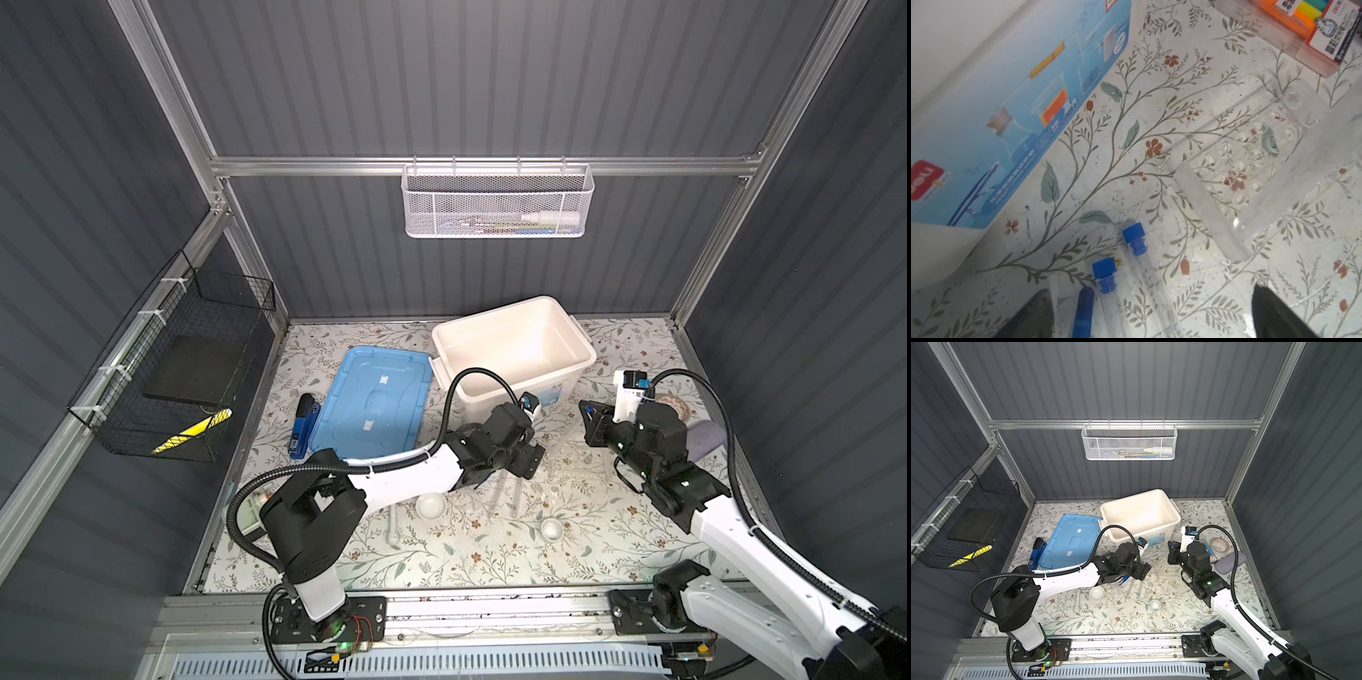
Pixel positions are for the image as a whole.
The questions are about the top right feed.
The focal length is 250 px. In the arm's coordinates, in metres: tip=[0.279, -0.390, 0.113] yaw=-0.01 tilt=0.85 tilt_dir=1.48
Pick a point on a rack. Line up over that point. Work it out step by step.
Rack: pixel (1250, 153)
Where the gripper would land: (1138, 286)
Gap right in the picture ~ 0.098 m
Gap up in the picture ~ 0.100 m
Picture right, in the arm's axes = (cos(yaw), sin(yaw)) = (cos(-0.01), sin(-0.01)) = (1.000, -0.010)
Picture up, in the arm's axes = (-sin(yaw), cos(yaw)) = (0.010, 1.000)
Move = gap right * picture right + gap up * picture up = 0.098 * (1.000, -0.010) + 0.100 * (0.010, 1.000) = (0.099, 0.099) m
New position = tip + move = (0.279, -0.390) + (0.099, 0.099) = (0.378, -0.291) m
Length of the move = sqrt(0.099**2 + 0.099**2) = 0.140 m
Lined up to begin with (within 0.02 m)? 0.140 >= 0.02, so no
